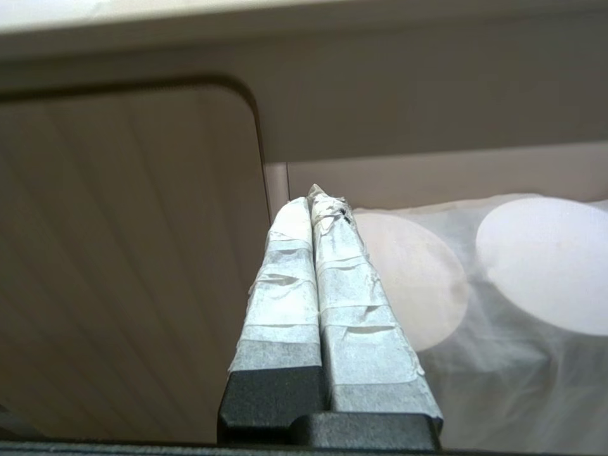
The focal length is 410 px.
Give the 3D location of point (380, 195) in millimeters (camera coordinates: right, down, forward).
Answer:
(130, -57, 720)

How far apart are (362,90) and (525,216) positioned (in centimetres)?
49.5

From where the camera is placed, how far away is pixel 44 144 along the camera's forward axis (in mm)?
217

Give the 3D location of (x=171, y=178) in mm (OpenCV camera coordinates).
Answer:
(-79, -30, 237)

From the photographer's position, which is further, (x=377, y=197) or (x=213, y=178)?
(x=377, y=197)

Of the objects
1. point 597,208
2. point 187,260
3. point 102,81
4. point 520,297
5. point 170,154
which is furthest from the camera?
point 597,208

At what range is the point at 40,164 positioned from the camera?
22.7 centimetres

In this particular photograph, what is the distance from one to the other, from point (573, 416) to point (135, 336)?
0.593 meters

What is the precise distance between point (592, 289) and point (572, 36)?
43.7cm

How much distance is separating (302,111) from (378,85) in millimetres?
41

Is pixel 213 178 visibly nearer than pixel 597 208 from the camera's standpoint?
Yes

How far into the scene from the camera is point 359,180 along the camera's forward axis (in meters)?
0.702

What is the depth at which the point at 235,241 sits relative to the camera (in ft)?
0.924

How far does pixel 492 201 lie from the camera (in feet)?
2.166

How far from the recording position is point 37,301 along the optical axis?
0.332 meters

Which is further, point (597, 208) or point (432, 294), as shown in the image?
point (597, 208)

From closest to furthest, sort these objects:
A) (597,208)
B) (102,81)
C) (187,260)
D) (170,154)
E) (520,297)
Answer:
(102,81) → (170,154) → (187,260) → (520,297) → (597,208)

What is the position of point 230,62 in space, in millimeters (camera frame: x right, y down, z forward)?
(-36, -81, 196)

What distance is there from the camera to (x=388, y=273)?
559mm

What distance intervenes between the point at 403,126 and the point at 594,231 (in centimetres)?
49.9

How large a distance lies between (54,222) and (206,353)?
0.709 feet

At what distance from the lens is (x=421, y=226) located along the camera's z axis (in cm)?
62.6

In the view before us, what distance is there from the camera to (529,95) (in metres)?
0.222
